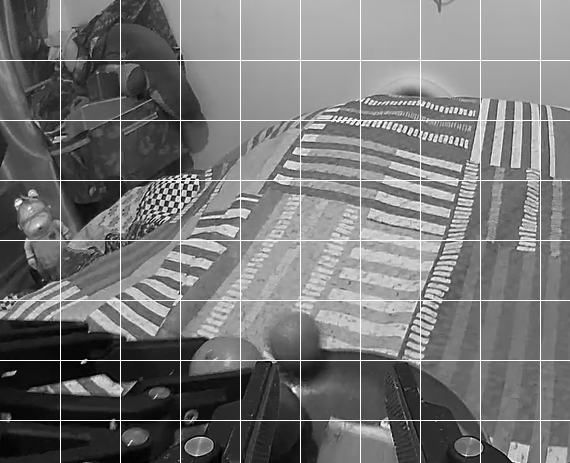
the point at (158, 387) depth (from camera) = 11 cm
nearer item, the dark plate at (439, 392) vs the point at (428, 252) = the dark plate at (439, 392)
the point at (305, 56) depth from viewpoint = 123 cm
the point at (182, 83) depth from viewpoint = 143 cm
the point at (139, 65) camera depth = 135 cm
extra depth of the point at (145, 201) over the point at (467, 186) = 55 cm
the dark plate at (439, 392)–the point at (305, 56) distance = 124 cm
